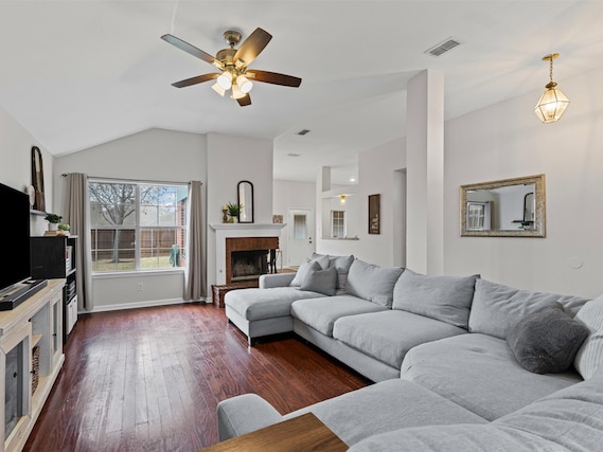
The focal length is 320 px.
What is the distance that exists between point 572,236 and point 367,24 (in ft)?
10.7

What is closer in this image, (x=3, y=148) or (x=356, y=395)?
(x=356, y=395)

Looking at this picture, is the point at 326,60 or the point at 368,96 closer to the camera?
the point at 326,60

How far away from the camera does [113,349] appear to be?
332 cm

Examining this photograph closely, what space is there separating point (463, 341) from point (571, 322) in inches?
24.9

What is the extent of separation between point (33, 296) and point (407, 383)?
2.54 meters

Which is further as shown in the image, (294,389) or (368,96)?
(368,96)

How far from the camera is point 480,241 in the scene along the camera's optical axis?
4.64m

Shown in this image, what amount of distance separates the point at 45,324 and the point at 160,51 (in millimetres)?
2420

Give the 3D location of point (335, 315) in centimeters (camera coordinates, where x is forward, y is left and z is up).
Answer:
(300, -31, -83)

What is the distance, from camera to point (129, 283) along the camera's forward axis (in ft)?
16.6

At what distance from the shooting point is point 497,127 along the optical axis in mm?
4470

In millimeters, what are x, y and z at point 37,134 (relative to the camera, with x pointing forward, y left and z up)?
(3573, 3014, 1040)

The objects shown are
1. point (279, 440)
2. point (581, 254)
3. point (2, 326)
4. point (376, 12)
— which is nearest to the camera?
point (279, 440)

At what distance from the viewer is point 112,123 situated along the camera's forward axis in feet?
13.5

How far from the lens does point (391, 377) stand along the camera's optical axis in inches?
90.8

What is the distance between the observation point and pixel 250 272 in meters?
5.94

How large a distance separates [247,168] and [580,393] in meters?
5.55

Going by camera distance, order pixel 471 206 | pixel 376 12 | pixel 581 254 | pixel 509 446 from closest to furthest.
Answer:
1. pixel 509 446
2. pixel 376 12
3. pixel 581 254
4. pixel 471 206

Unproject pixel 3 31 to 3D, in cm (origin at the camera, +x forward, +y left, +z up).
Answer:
(190, 181, 119)

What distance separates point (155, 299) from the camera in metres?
5.24

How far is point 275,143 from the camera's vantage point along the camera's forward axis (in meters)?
6.35

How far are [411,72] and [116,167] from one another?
439 centimetres
